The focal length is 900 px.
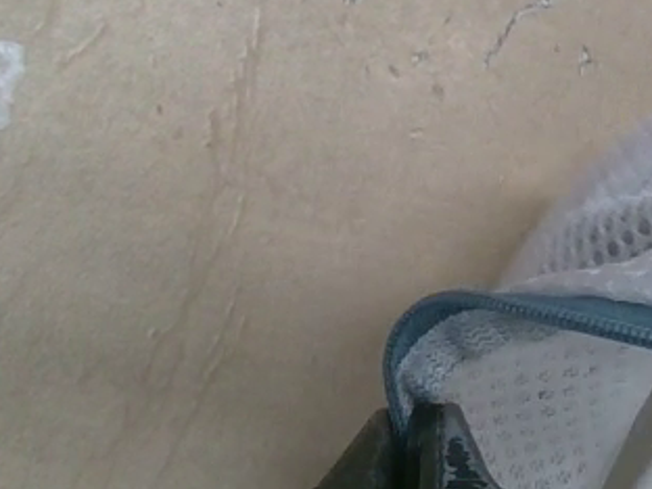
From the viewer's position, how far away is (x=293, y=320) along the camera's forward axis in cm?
21.1

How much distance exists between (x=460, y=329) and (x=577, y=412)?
0.034 m

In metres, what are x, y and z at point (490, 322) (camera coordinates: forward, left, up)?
(0.136, -0.026, -0.012)

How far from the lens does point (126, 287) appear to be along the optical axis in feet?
0.647

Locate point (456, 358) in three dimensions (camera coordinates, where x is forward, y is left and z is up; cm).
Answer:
(14.2, -2.1, -1.8)

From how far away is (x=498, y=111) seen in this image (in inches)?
9.19

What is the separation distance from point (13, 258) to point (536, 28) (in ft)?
0.465

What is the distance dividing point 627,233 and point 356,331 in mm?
89

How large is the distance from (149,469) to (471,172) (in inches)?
4.14

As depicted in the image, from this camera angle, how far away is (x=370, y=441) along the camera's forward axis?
124 millimetres

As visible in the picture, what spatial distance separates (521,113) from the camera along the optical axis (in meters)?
0.236

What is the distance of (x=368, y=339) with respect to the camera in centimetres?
21.8

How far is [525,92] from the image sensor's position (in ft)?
0.778

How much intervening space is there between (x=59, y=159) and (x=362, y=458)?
0.348 ft

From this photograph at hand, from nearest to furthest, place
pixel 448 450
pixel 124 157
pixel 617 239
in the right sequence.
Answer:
pixel 448 450
pixel 617 239
pixel 124 157

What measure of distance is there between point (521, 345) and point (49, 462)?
103 mm

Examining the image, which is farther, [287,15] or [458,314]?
[287,15]

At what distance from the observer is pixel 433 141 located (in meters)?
0.226

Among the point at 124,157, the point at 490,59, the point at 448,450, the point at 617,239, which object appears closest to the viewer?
the point at 448,450

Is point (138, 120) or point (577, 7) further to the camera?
point (577, 7)

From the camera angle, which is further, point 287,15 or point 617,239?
point 287,15

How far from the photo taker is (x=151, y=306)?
19.9 centimetres

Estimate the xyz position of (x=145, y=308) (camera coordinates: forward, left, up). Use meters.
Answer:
(0.199, 0.037, -0.014)
